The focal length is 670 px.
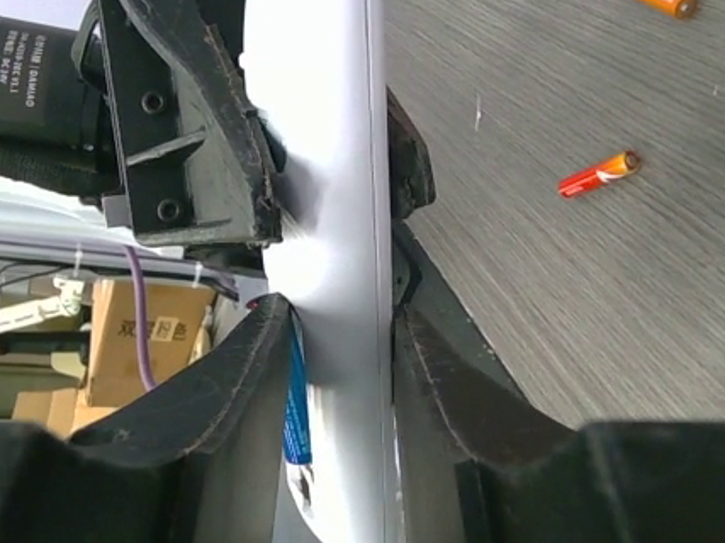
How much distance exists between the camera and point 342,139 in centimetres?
11.7

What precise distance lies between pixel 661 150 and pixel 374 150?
0.699 feet

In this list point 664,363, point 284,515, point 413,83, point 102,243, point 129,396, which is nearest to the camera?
point 664,363

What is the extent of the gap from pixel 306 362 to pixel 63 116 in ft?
0.529

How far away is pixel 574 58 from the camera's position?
1.112 ft

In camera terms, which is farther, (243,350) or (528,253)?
(528,253)

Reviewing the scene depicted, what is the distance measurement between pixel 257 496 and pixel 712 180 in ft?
0.780

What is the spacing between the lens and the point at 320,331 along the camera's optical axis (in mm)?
135

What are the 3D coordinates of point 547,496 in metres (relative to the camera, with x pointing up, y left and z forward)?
(-0.014, -0.012, 0.044)

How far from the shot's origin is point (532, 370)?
0.350 metres

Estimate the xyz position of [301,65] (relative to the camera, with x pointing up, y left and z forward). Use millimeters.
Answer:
(37, 11, 117)

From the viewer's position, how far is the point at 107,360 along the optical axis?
0.959 m

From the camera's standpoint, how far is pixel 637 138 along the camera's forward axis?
0.299 meters

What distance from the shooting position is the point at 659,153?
0.943 feet

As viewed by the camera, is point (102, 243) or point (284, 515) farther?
point (102, 243)

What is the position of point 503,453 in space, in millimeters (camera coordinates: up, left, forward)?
(-11, -9, 41)

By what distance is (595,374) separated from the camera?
1.020 ft

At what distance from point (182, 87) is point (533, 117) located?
0.808 ft

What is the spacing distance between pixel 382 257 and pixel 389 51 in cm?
44.5

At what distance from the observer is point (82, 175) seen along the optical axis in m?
0.271

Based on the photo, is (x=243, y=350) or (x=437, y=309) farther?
(x=437, y=309)

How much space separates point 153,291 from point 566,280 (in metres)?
0.690

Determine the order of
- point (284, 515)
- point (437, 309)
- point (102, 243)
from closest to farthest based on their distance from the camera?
1. point (437, 309)
2. point (284, 515)
3. point (102, 243)
